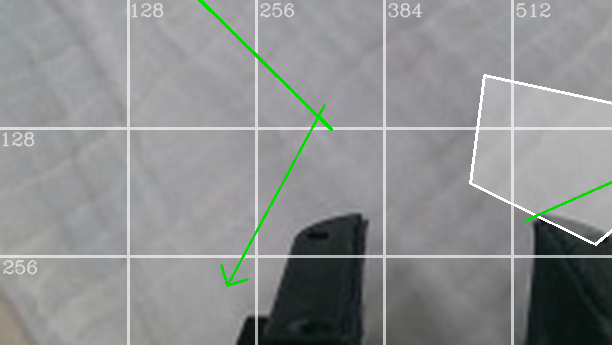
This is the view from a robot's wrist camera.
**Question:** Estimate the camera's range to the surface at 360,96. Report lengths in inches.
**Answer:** 5.4 in

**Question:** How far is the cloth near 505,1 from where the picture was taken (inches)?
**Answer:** 5.7 in

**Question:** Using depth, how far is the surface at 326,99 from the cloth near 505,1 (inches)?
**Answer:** 1.7 in

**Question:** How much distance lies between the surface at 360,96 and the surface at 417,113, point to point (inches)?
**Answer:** 0.4 in

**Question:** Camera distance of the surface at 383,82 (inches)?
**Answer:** 5.4 in

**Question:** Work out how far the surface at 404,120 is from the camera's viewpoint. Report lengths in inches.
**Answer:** 5.2 in

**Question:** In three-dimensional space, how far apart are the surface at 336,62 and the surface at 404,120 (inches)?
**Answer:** 0.7 in

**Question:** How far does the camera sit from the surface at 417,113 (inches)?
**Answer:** 5.3 in

